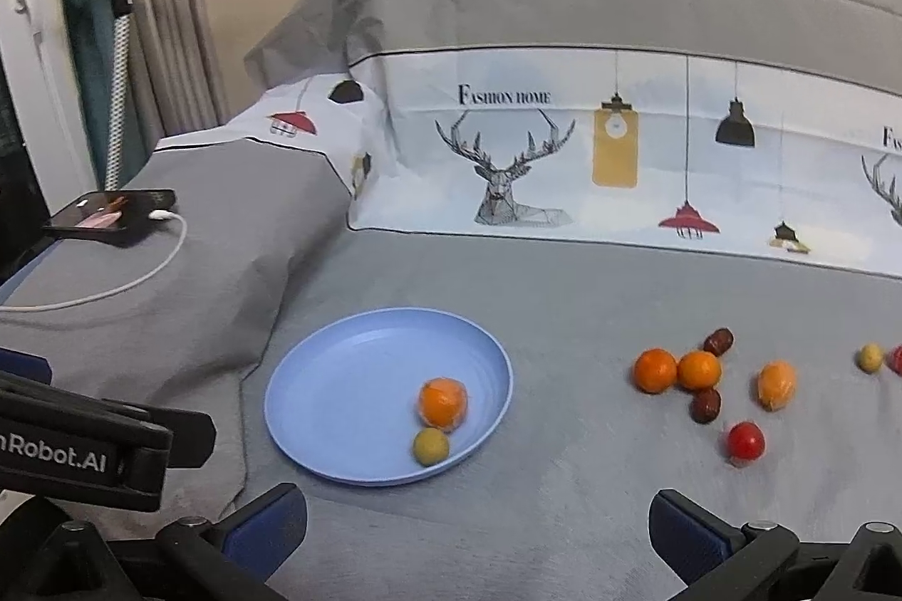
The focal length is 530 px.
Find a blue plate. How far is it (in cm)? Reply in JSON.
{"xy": [355, 388], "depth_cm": 43.2}
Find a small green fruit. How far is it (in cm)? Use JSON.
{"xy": [430, 446], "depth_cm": 36.5}
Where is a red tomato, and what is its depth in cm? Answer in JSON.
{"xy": [745, 441], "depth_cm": 34.4}
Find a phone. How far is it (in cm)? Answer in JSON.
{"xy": [113, 210], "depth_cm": 38.4}
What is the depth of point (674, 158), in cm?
63.7
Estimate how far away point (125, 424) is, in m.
0.102
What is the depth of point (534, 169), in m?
0.684
